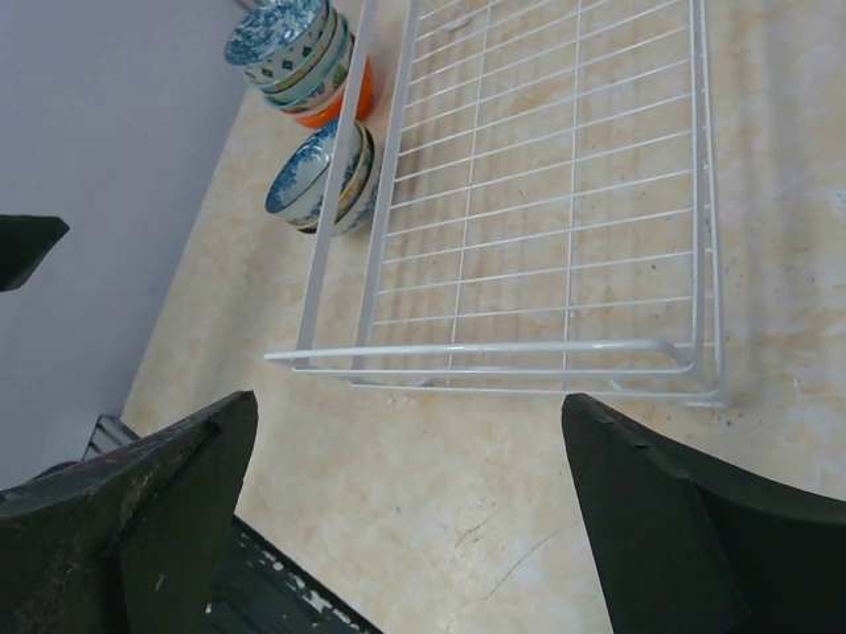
Would the gripper have to move left or right to meet the dish rack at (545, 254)? right
how much further forward from the jaw tips to the dish rack
(Unit: centimeters) No need to be exact. Digits only. 21
